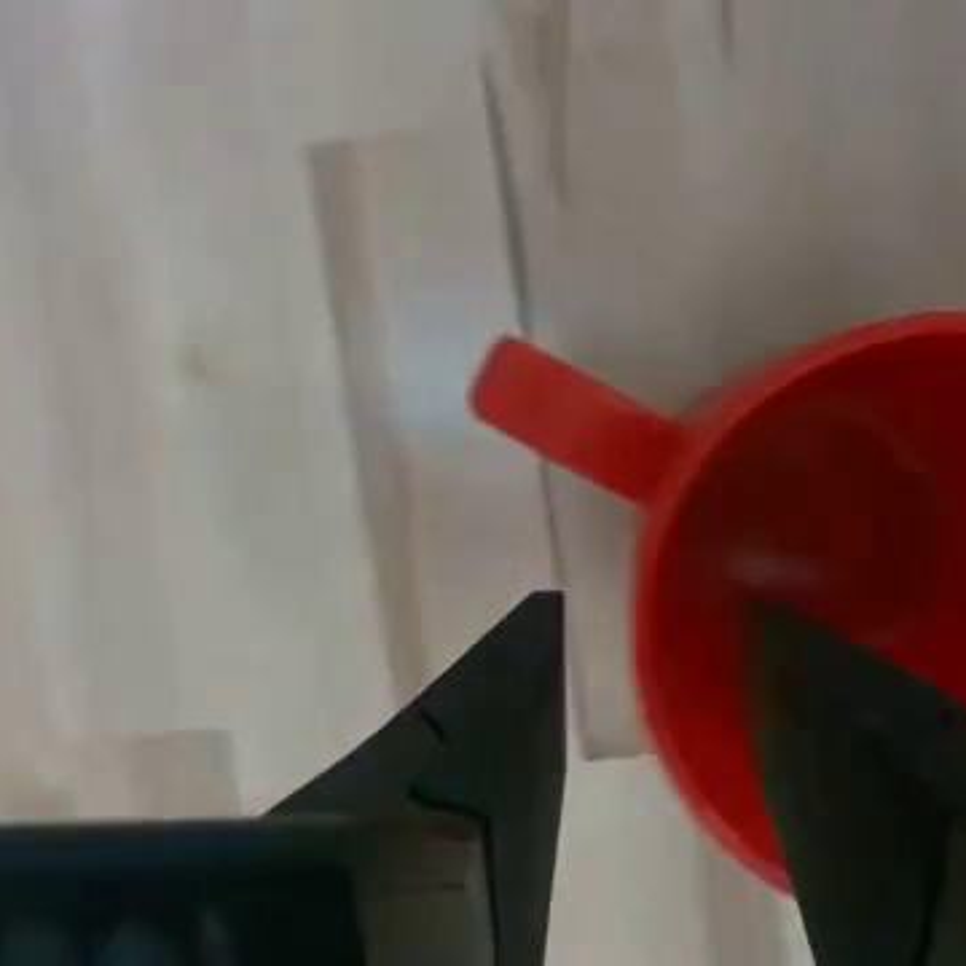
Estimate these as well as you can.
Should a rope on the red mug be pulled leftwards to centre it in the frame?
Yes.

Tap the red mug on its right side, camera view. Does the red mug end up farther or closer, relative to the handle?
Closer.

